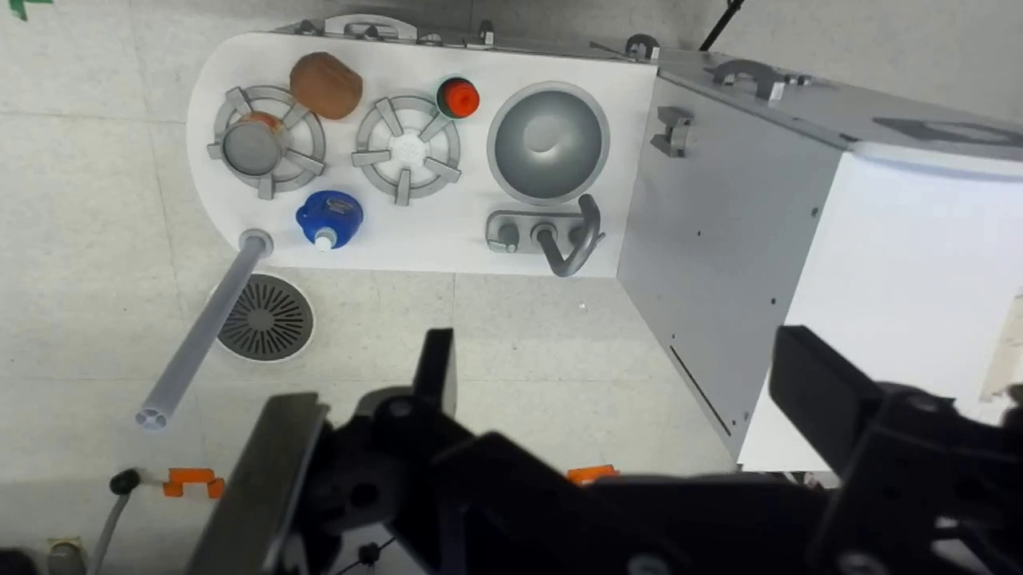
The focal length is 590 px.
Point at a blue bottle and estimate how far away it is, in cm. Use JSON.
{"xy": [328, 216], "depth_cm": 72.6}
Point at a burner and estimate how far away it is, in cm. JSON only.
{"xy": [264, 124], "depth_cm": 64.9}
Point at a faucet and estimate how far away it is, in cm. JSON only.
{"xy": [584, 236], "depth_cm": 67.4}
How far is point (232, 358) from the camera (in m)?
1.336
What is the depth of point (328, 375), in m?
1.375
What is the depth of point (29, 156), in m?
1.109
